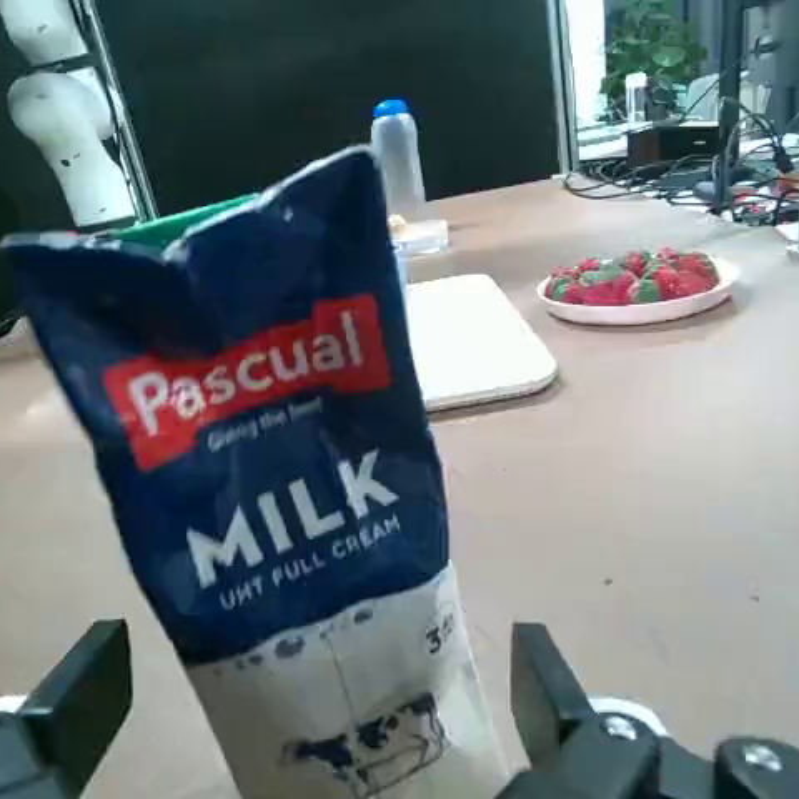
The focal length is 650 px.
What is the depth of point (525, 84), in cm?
154.8
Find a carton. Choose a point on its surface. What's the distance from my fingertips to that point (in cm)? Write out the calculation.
Where the fingertips would meet: at (326, 628), depth ≈ 15.6 cm
Carton: at (285, 498), depth ≈ 13.0 cm
Forward = object depth − fingertip depth = 13.0 − 15.6 = -2.6 cm
Right of the fingertips ≈ -0.7 cm
Down from the fingertips ≈ -3.5 cm
Distance = √(forward² + right² + down²) = √((-2.6)² + (-0.7)² + (-3.5)²) = 4.4 cm
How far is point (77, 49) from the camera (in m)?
1.108
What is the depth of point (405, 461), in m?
0.136
